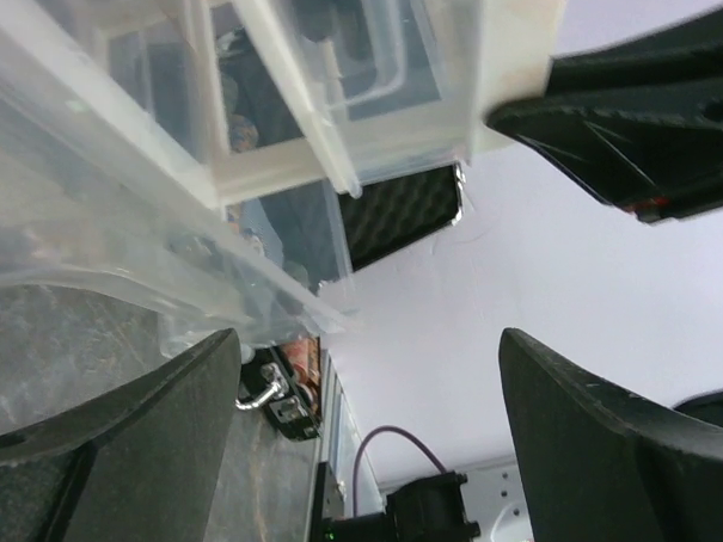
> Which is closer: the point at (436,402), the point at (177,167)?
The point at (177,167)
> What's nearer the camera in this picture, the point at (398,72) or the point at (439,392)?
The point at (398,72)
> Which is more close to camera, the point at (65,369) or the point at (251,399)?
The point at (65,369)
> The point at (207,152) is how far from the camera (inches)? Round it.
10in
> Between the point at (439,392) and the point at (398,72), what's the distance (inches)? Round it.
26in
> Tell me how far it is between the point at (251,399) and the point at (436,402). Report lengths in inches. Round it.
19in
